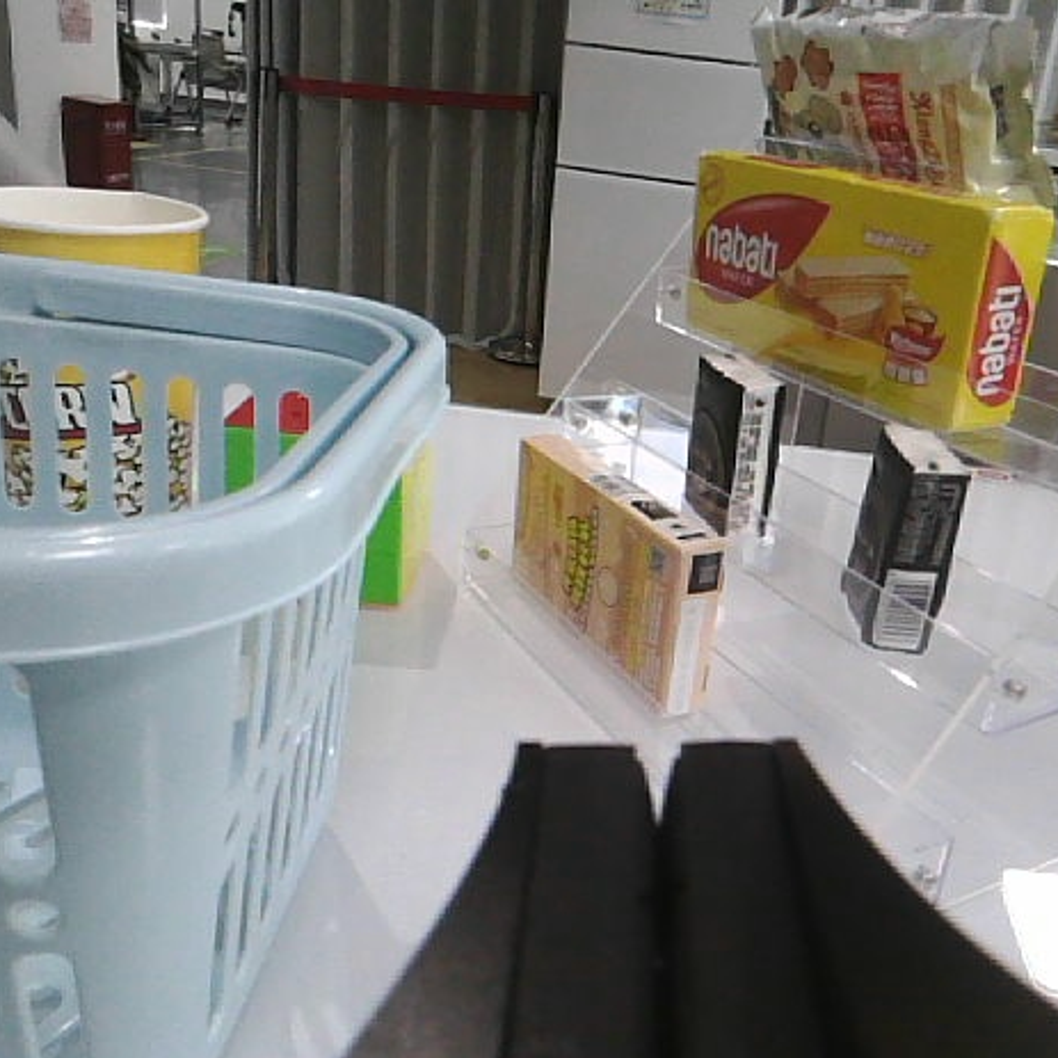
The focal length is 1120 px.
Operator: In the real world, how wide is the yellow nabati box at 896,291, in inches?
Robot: I'd put it at 3.6 inches.
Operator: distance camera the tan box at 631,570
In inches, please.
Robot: It's about 19.9 inches away.
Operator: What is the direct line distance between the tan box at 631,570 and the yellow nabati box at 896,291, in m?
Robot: They're about 0.165 metres apart.
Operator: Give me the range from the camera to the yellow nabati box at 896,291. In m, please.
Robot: The camera is 0.473 metres from the yellow nabati box at 896,291.
